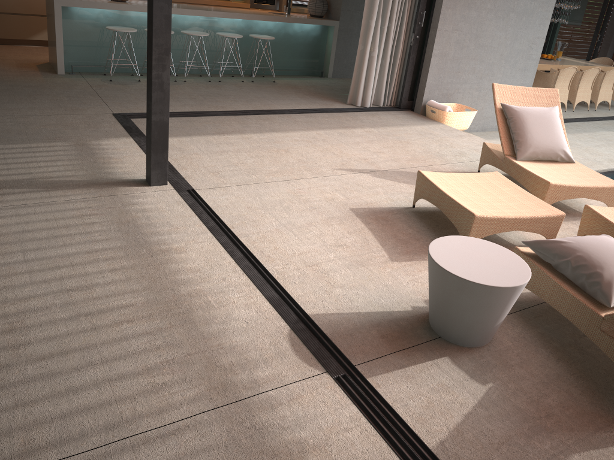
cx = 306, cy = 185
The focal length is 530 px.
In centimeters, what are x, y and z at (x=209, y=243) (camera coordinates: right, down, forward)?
(-57, 34, 309)

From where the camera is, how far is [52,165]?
3.89 m

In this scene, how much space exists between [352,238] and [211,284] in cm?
107

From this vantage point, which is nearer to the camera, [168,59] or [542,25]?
[168,59]

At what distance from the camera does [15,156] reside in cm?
396

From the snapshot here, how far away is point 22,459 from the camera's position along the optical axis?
1.67m

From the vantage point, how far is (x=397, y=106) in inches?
285

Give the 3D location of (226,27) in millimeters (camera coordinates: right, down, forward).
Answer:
(-1156, -2289, 7652)

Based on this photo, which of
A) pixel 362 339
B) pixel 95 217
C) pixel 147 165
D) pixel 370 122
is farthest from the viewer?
pixel 370 122

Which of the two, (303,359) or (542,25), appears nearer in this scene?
(303,359)

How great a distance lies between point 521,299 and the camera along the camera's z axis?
2.97 meters

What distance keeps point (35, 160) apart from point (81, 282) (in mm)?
1761

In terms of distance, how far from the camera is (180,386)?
203 cm

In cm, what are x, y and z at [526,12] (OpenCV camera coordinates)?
(304, -241, 736)

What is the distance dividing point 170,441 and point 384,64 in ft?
19.2

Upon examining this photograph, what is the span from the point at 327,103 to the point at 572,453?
17.7 ft

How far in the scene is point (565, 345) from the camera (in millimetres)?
2616

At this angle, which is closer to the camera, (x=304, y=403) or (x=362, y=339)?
(x=304, y=403)

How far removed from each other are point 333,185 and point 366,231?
0.80 metres

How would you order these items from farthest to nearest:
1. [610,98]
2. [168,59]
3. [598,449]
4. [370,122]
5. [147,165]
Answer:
[610,98] > [370,122] > [147,165] > [168,59] > [598,449]

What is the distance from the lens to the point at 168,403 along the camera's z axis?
195cm

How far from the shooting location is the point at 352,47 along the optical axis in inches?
343

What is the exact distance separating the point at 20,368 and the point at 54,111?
3.70 m
